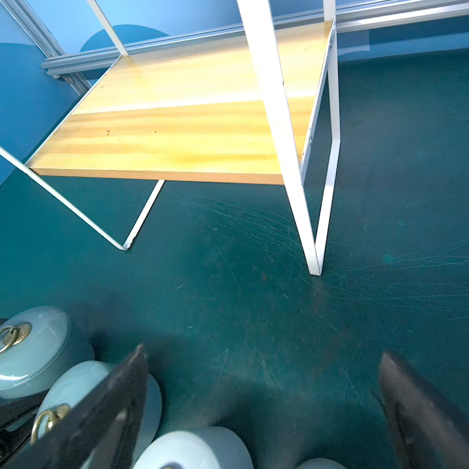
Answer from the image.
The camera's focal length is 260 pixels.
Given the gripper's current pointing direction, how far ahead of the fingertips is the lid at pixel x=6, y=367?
Close to 3.8 in.

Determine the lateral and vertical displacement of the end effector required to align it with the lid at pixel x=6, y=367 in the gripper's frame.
Shift 9.1 in left and 5.1 in down.

